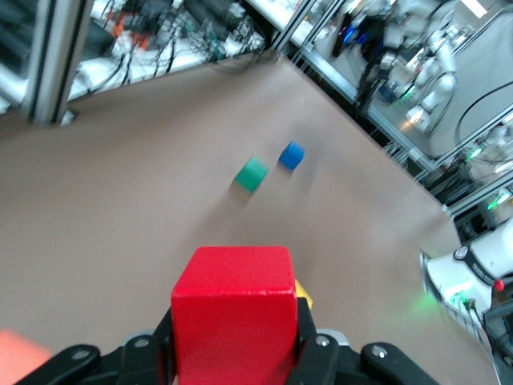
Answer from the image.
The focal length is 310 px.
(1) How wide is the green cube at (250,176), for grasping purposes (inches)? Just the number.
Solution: 2.0
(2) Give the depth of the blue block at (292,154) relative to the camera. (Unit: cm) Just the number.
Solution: 84.7
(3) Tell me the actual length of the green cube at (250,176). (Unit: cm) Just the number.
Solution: 7.3
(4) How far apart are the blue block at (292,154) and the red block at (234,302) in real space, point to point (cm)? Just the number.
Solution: 75.6
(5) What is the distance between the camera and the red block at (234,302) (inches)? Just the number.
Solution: 4.5
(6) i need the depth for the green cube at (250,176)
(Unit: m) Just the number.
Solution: 0.684
